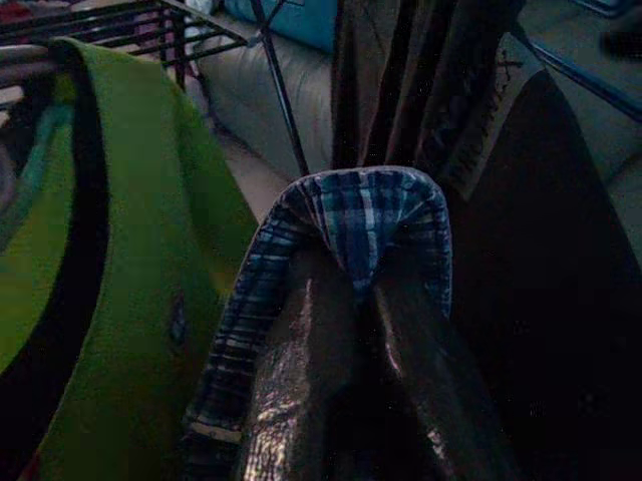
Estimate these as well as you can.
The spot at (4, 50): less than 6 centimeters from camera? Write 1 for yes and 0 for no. 0
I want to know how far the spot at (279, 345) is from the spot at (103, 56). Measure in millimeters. 171 millimeters
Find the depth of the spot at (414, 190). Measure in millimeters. 83 millimeters
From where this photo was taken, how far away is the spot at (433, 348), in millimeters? 62 millimeters
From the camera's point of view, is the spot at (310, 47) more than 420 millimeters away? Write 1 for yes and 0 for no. 1
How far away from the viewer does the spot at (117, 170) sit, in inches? 6.8 inches
